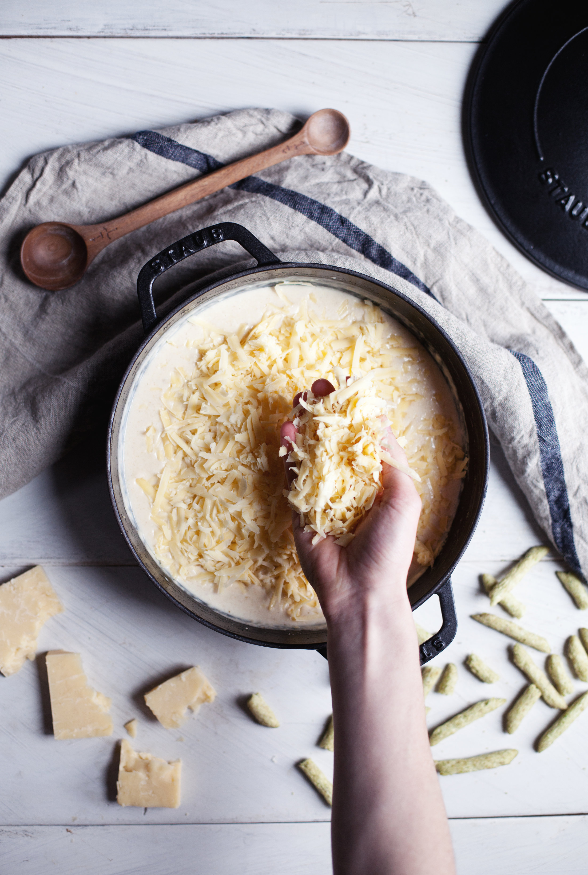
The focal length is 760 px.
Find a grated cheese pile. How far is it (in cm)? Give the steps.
Pixel: (244, 443)
Edge pixels: (158, 554), (399, 336)
Span in the image = sqrt((399 - 158)^2 + (554 - 336)^2) = 325 px
Physical span: about 22.7 cm
Depth = focal length * physical span / span in the image = 760 * 22.7 / 325 = 53.1 cm
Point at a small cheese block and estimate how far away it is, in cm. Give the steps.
Pixel: (75, 699)
Edge pixels: (53, 650), (92, 737)
Span in the image = sqrt((92 - 53)^2 + (737 - 650)^2) = 95 px
Physical span: about 7.5 cm
Depth = focal length * physical span / span in the image = 760 * 7.5 / 95 = 60.0 cm
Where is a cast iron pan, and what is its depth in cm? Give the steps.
Pixel: (415, 327)
Edge pixels: (191, 236), (440, 649)
Span in the image = sqrt((440 - 191)^2 + (649 - 236)^2) = 482 px
Physical span: about 33.6 cm
Depth = focal length * physical span / span in the image = 760 * 33.6 / 482 = 53.0 cm
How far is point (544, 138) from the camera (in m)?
0.621
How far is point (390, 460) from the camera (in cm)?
48.4
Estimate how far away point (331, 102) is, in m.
0.631
